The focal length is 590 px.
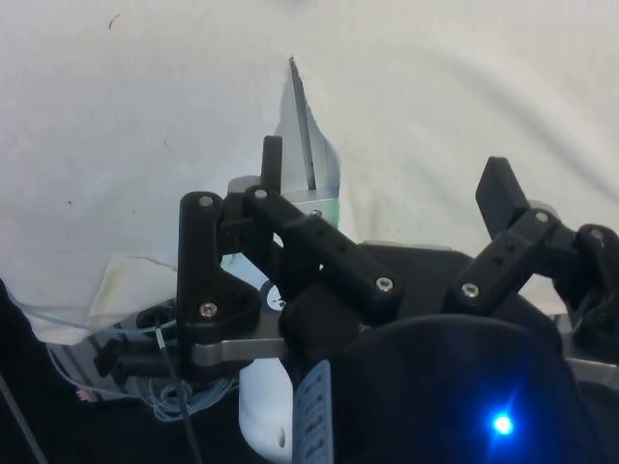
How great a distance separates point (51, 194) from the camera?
624mm

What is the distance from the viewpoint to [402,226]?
68.3cm

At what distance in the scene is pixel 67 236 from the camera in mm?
664

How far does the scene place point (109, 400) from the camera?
892mm

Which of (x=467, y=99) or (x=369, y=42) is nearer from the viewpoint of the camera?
(x=369, y=42)

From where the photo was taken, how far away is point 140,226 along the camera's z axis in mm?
661

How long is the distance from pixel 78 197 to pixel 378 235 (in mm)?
332

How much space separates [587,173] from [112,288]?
0.56 m

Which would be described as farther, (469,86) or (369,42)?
(469,86)

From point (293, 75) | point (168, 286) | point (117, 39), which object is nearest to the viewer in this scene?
point (117, 39)

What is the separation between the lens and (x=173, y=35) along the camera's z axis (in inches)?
20.30

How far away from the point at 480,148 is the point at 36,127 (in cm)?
44.3

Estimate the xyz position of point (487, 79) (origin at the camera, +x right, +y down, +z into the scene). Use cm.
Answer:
(16.9, -15.6, 56.6)

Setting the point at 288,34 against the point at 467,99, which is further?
the point at 467,99

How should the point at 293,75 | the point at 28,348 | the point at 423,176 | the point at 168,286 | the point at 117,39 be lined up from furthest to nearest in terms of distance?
1. the point at 28,348
2. the point at 168,286
3. the point at 423,176
4. the point at 293,75
5. the point at 117,39

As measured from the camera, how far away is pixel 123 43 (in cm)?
51.8

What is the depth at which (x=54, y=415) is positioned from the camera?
89.4 cm

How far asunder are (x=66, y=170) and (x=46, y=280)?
17.2cm

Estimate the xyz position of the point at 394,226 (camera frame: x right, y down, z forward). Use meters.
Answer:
(0.096, -0.018, 0.681)

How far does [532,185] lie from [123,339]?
548mm

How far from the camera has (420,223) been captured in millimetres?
683

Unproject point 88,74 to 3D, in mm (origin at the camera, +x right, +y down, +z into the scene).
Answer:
(-201, -151, 535)

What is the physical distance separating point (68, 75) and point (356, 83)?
0.26m
